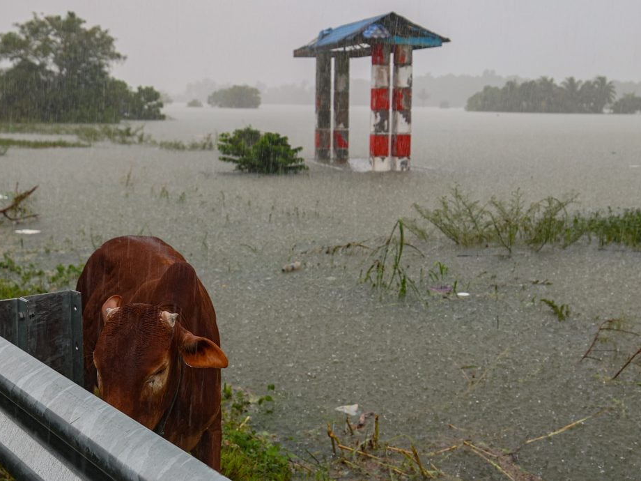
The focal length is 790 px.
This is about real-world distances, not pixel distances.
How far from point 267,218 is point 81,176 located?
238 inches

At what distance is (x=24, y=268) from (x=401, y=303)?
10.8 feet

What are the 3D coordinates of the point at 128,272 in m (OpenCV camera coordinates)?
(-0.81, 0.14, 3.36)

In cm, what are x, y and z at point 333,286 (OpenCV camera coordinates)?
(11, 39, 663)

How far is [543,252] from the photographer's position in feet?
25.3

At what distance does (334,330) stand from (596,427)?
2.01m

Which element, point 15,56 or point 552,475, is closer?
point 552,475

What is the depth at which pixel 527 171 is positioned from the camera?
16.9 m

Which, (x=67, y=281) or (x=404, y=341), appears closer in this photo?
(x=404, y=341)

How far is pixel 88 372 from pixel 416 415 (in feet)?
5.79

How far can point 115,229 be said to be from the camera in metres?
9.20

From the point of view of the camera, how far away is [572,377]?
4726 millimetres

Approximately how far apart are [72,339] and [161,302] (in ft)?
1.06

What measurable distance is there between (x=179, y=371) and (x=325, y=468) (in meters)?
1.30

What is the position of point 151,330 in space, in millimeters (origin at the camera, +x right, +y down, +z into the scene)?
(-526, 281, 2476)

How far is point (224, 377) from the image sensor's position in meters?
4.71

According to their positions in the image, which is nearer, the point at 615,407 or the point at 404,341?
the point at 615,407

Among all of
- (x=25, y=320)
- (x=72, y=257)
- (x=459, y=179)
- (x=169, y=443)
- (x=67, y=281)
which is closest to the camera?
(x=169, y=443)

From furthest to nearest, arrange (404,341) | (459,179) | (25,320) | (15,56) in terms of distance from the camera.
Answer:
(15,56), (459,179), (404,341), (25,320)

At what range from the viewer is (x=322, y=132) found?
58.3 ft

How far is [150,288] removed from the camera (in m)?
2.99

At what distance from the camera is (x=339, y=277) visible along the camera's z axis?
272 inches

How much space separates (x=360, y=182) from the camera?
1375 cm
